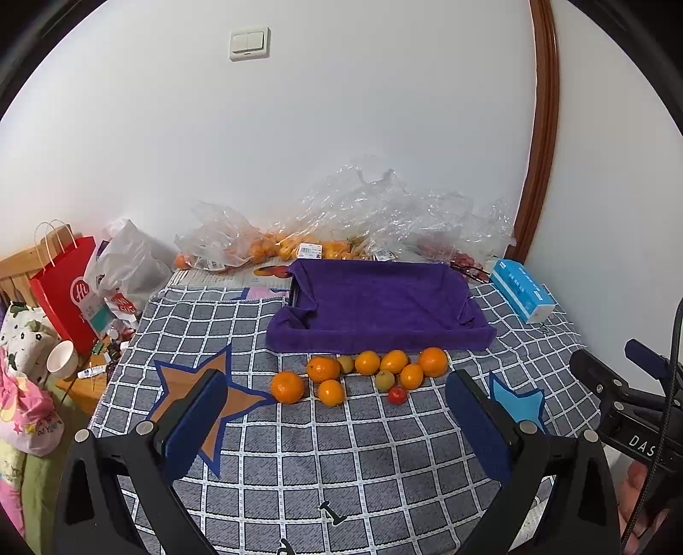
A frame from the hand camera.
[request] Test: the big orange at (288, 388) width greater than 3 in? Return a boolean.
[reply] False
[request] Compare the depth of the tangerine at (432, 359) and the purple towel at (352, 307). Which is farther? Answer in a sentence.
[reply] Between the purple towel at (352, 307) and the tangerine at (432, 359), the one that lies farther from the camera is the purple towel.
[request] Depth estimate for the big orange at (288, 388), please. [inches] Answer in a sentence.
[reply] The big orange at (288, 388) is at a depth of 11.5 in.
